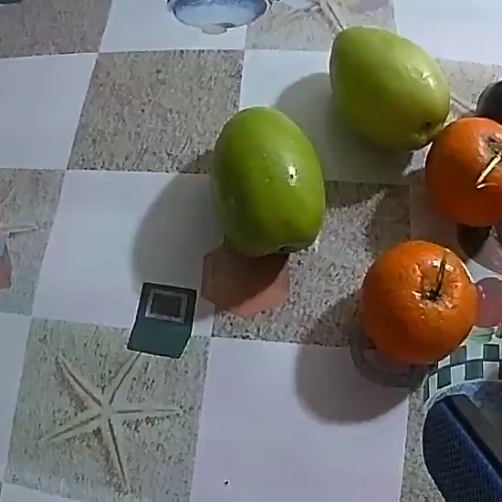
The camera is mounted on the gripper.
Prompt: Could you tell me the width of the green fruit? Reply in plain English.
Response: 0.035 m, roughly.

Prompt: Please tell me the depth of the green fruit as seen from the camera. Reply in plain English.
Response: 0.169 m, roughly.

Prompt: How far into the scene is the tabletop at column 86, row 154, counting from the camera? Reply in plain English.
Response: Approximately 0.227 m.

